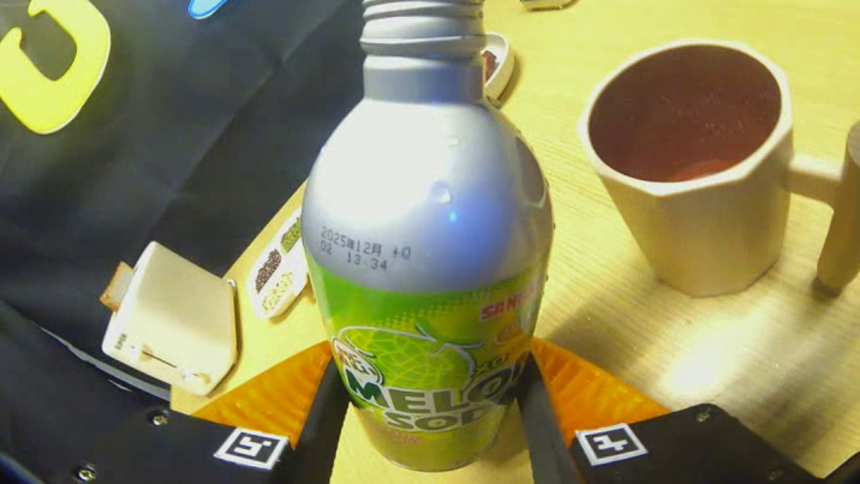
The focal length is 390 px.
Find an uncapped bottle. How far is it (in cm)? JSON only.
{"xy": [428, 219], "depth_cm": 7.3}
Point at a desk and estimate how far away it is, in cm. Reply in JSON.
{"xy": [734, 365], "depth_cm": 12.1}
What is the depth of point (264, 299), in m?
0.407
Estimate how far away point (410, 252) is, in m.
0.074
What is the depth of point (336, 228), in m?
0.078
